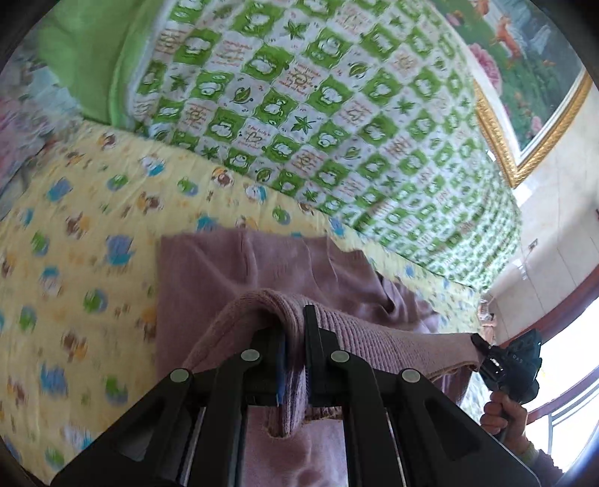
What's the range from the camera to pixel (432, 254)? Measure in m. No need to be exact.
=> 0.54 m.
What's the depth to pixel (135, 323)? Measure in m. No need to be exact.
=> 0.18 m.
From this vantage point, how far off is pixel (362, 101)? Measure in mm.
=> 245 mm.
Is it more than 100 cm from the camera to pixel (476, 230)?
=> No.
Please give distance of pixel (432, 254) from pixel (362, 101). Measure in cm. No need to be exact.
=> 45 cm.
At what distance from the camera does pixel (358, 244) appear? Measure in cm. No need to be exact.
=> 42 cm.
